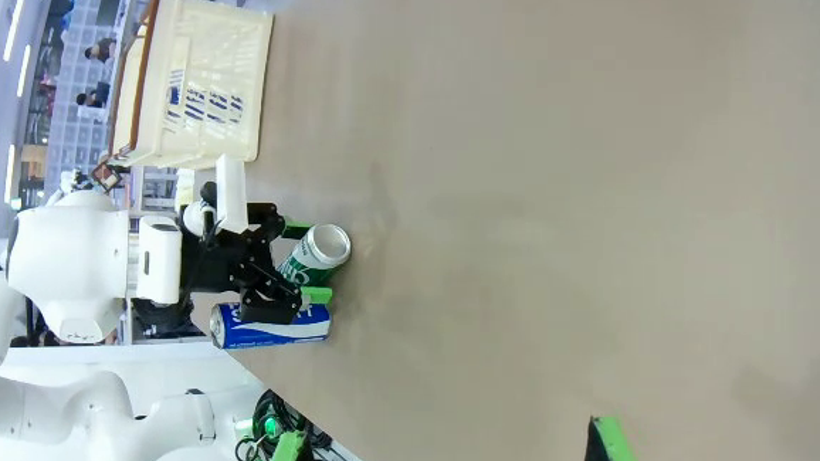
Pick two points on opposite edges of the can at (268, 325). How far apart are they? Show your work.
Actual size: about 12.5 cm
Endpoints: (210, 325), (329, 325)
Size in pixels = 329 - 210 = 119 px
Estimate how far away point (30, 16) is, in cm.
323.1
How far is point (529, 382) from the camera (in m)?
0.340
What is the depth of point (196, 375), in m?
1.673
